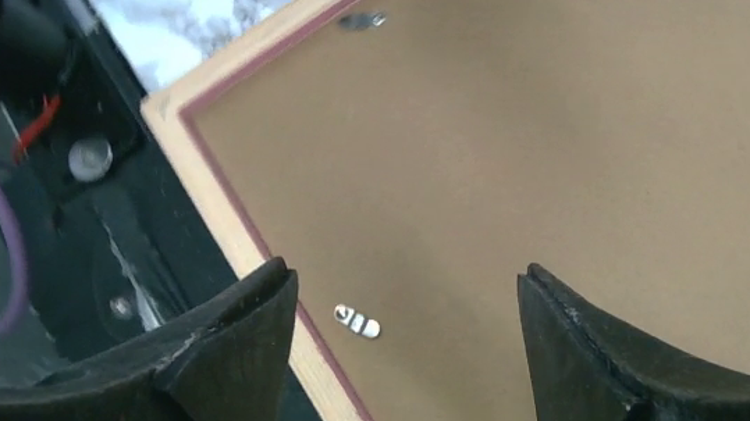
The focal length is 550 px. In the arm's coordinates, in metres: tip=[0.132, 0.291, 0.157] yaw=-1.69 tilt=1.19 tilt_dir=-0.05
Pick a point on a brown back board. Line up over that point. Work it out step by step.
Brown back board: pixel (611, 91)
Going straight down, the gripper lands at: (460, 317)
Gap right in the picture ≈ 0.076 m
Gap up in the picture ≈ 0.105 m
Picture right, in the arm's axes = (cos(yaw), sin(yaw)) = (cos(-1.69), sin(-1.69)) = (-0.119, -0.993)
Picture up, in the arm's axes = (-sin(yaw), cos(yaw)) = (0.993, -0.119)
Move = gap right × picture right + gap up × picture up = 0.076 × (-0.119, -0.993) + 0.105 × (0.993, -0.119) = (0.095, -0.088) m
Goal = tip + move = (0.132, 0.291) + (0.095, -0.088) = (0.227, 0.203) m
Length of the move = √(0.095² + (-0.088)²) = 0.129 m
Lined up before the move (within 0.02 m)? 0.129 ≥ 0.02, so no
